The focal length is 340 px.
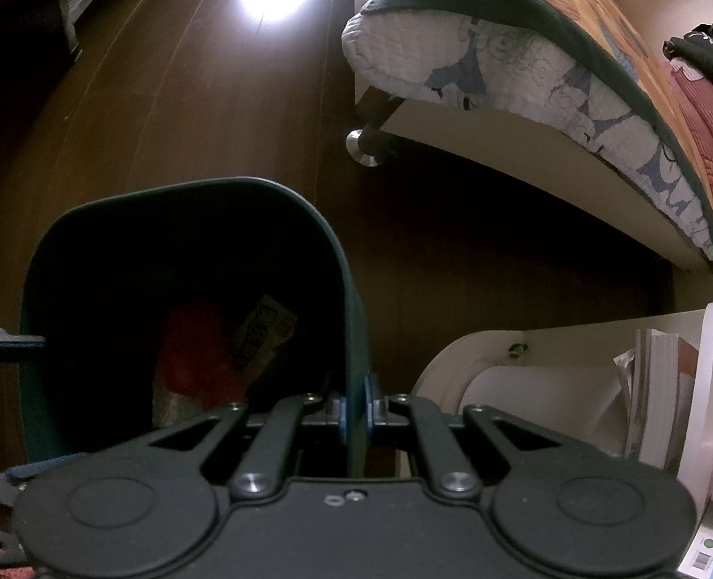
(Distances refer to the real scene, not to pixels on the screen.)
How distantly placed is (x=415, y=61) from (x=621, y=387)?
0.40 metres

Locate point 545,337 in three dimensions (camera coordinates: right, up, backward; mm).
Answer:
(355, -88, -582)

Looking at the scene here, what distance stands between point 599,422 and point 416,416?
0.35 m

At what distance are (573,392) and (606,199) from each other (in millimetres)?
369

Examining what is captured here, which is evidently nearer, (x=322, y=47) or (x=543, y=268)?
(x=322, y=47)

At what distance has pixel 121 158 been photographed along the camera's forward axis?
409 mm

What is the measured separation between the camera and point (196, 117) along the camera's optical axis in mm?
460

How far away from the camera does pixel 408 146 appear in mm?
596

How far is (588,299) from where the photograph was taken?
73.7 cm

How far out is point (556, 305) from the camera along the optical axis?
0.68m

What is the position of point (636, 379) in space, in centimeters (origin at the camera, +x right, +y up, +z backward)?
(28.5, -8.9, -26.2)

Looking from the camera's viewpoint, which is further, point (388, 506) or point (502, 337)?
point (502, 337)

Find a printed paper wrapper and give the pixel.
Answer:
[260, 337]

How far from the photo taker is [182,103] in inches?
17.86

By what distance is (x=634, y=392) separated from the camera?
25.9 cm

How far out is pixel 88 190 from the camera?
385 millimetres

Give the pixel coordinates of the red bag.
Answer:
(195, 351)

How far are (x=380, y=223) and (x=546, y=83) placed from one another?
340 mm

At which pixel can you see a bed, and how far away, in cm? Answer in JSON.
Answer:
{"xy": [527, 89], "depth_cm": 25.7}

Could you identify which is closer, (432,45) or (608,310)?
(432,45)
